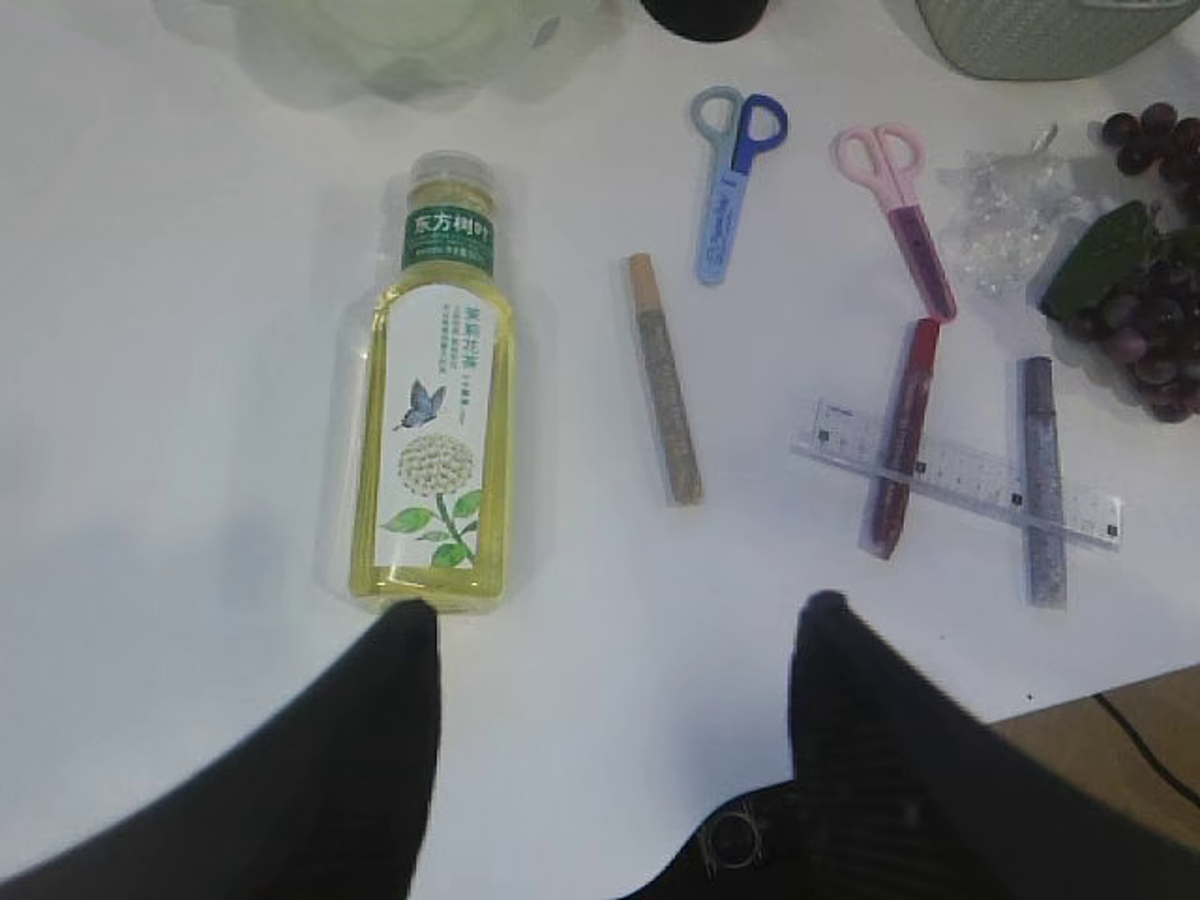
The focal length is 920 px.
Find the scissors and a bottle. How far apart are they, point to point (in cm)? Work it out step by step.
Scissors: at (735, 149), depth: about 49.7 cm
Bottle: at (435, 473), depth: about 35.3 cm
Gap in the image plane: about 21.4 cm
Depth gap = 49.7 - 35.3 = 14.4 cm
Total distance = sqrt(gap in the image plane^2 + depth gap^2) = sqrt(21.4^2 + 14.4^2) = 25.8 cm
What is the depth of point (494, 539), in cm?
35.5
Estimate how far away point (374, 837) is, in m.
0.091
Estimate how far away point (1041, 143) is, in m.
0.541
